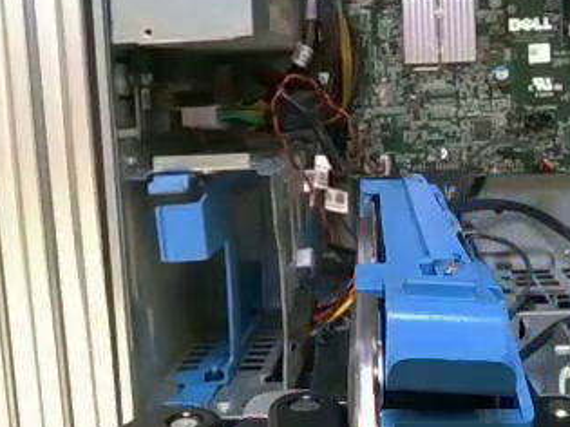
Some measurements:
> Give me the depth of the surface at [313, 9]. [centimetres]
Approximately 43.5 centimetres.
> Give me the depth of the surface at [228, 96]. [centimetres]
Approximately 43.9 centimetres.
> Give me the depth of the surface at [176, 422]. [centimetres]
Approximately 11.2 centimetres.
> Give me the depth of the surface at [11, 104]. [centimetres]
Approximately 51.1 centimetres.
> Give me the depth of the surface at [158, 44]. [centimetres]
Approximately 31.7 centimetres.
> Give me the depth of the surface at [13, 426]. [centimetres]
Approximately 54.8 centimetres.
